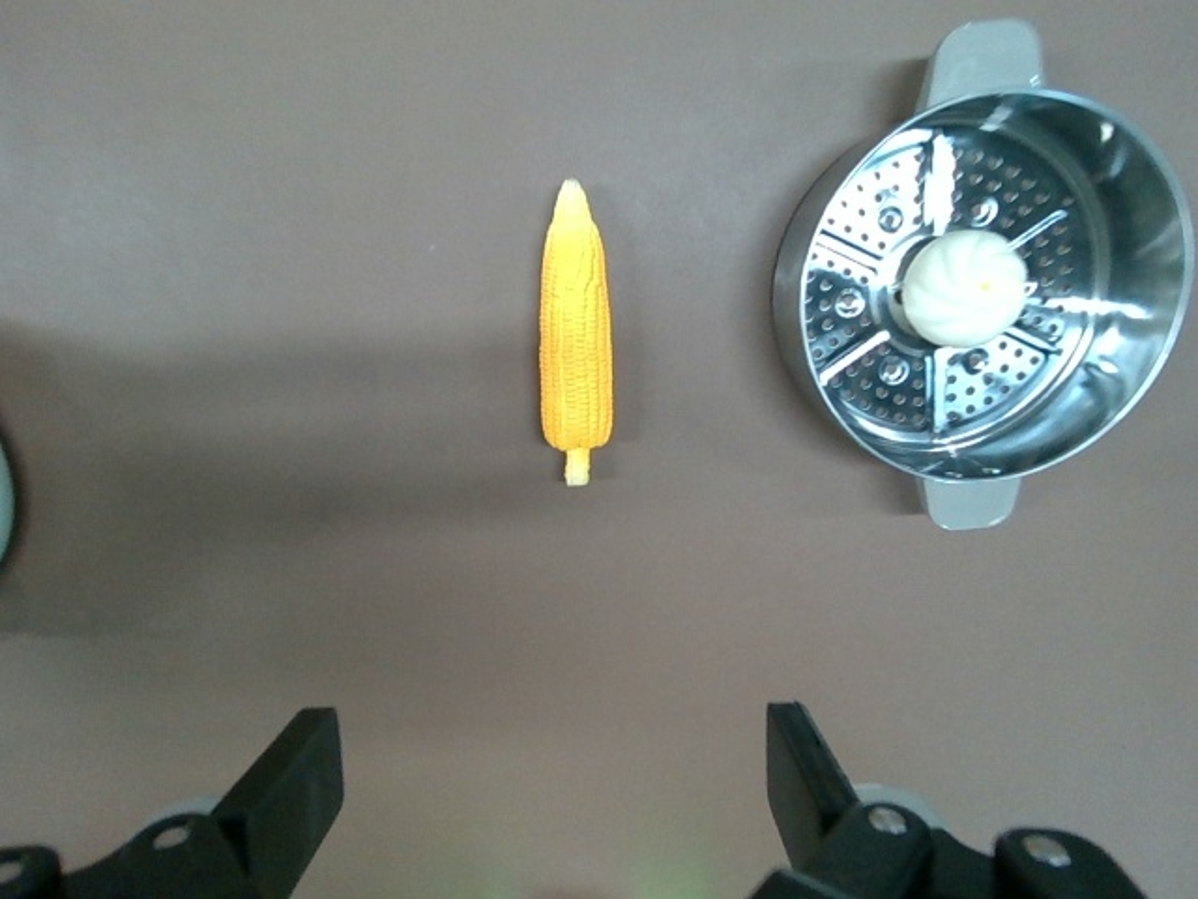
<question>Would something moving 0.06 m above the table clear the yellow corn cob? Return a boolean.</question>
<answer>True</answer>
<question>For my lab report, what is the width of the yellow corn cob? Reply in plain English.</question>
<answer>The real-world width of the yellow corn cob is close to 0.047 m.</answer>
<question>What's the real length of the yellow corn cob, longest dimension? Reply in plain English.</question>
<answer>From one end to the other, the yellow corn cob is roughly 0.210 m.</answer>
